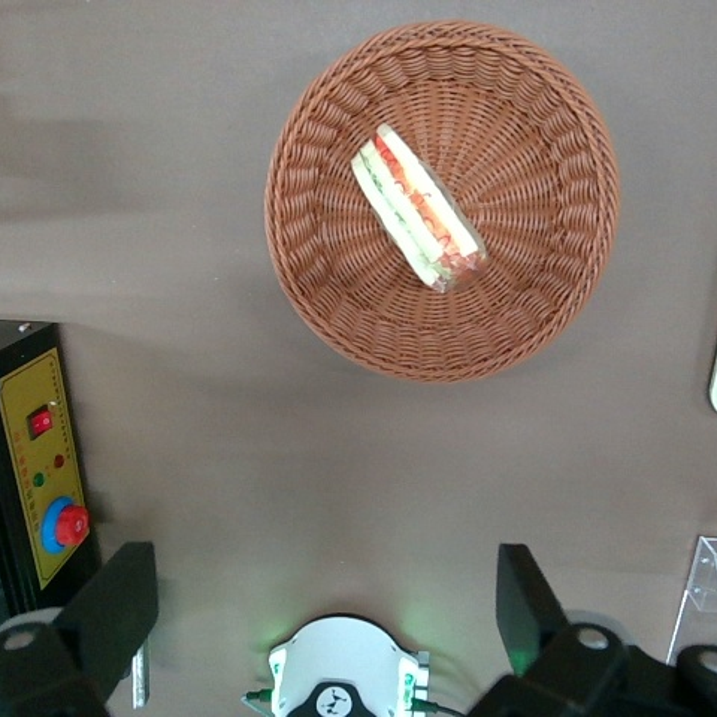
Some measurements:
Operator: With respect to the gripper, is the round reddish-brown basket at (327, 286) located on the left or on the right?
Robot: Hmm, left.
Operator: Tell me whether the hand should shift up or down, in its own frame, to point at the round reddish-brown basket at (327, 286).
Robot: You'd move up.
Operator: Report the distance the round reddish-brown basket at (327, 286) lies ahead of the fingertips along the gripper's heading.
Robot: Approximately 0.396 metres.
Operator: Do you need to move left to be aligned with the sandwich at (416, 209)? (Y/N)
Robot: N
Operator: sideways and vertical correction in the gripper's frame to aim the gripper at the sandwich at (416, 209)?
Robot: Move 0.045 metres to the right and 0.123 metres up.
